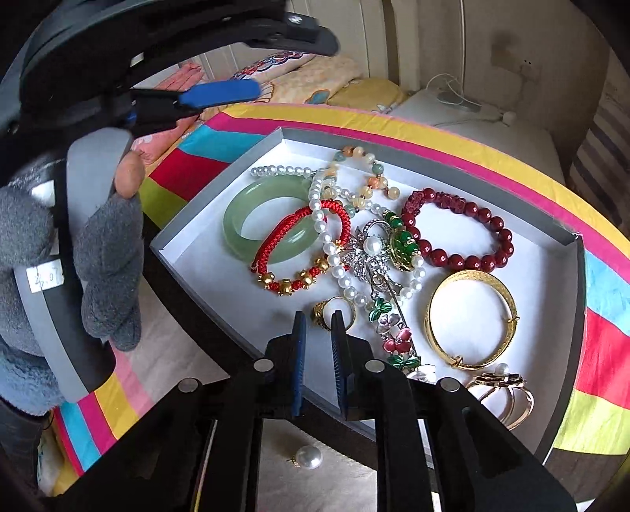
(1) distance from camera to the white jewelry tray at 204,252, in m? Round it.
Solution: Around 0.18 meters.
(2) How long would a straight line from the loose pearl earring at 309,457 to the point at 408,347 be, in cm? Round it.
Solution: Around 8 centimeters.
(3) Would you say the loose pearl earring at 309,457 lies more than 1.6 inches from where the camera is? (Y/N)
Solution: Y.
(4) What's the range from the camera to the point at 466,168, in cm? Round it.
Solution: Around 19 centimeters.
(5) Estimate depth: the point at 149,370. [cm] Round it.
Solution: Around 14 centimeters.
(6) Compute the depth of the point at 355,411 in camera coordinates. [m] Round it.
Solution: Around 0.06 meters.
